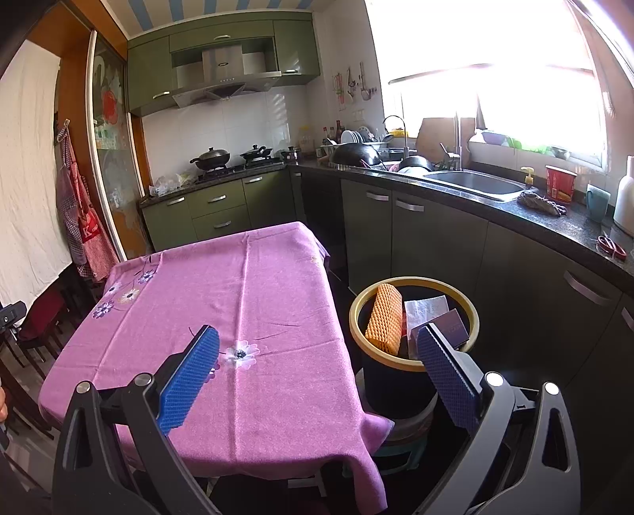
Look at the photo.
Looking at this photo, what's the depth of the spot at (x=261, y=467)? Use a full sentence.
From the lens, the spot at (x=261, y=467) is about 166 millimeters away.
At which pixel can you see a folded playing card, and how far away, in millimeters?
I can't find the folded playing card in this picture.
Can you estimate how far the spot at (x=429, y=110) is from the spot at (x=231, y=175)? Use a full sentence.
In the real scene, the spot at (x=231, y=175) and the spot at (x=429, y=110) are separated by 1502 millimeters, point to point.
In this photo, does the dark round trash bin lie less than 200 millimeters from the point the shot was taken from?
no
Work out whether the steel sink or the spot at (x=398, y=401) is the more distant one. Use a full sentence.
Comparing the spot at (x=398, y=401) and the steel sink, the more distant object is the steel sink.
